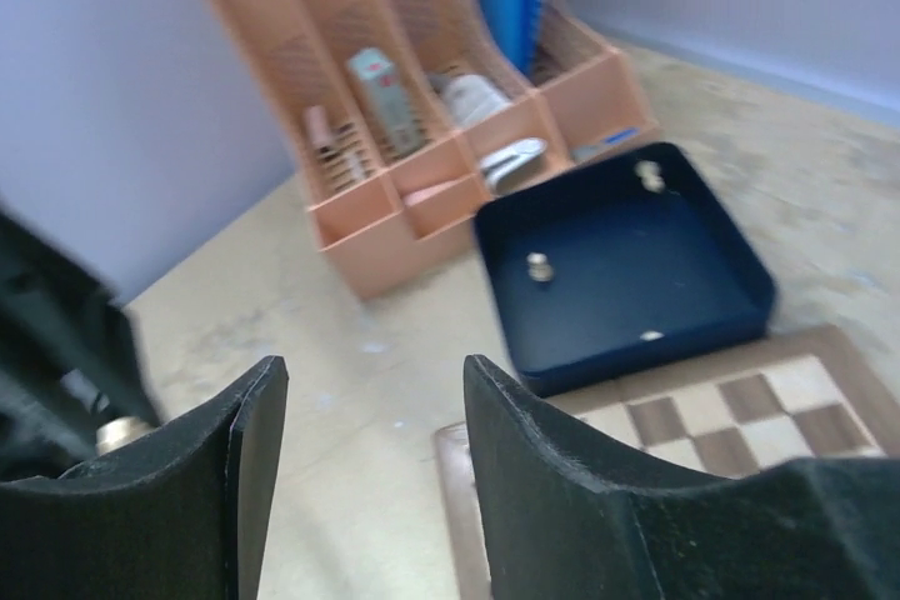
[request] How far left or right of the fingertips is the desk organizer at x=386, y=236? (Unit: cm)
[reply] 0.8 centimetres right.
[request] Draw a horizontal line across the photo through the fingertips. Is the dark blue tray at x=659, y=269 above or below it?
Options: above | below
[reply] above
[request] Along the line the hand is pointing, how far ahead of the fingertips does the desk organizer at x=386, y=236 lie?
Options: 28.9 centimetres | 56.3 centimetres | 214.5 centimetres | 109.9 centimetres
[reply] 28.9 centimetres
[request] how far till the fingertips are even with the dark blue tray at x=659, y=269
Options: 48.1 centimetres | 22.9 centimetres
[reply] 22.9 centimetres
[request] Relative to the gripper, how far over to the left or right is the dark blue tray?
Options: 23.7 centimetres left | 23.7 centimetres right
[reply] 23.7 centimetres right
